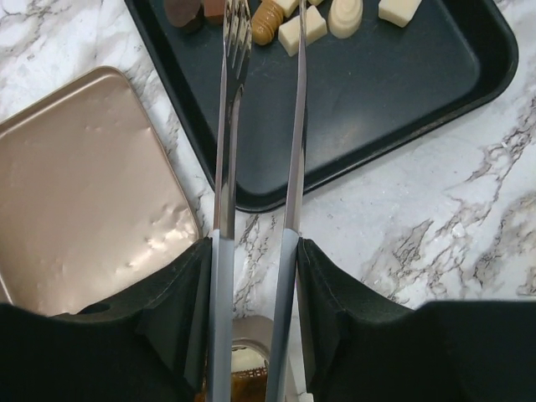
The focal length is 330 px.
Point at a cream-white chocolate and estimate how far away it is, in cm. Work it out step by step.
Pixel: (345, 17)
Endpoints: (328, 19), (361, 19)
Span in pixels = 361 − 328 = 33 px
Actual span ≈ 2.6 cm
Depth = focal length × actual span ÷ span in pixels = 330 × 2.6 ÷ 33 = 26.0 cm
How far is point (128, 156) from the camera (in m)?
0.279
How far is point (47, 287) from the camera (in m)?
0.281
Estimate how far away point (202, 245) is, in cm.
13.1
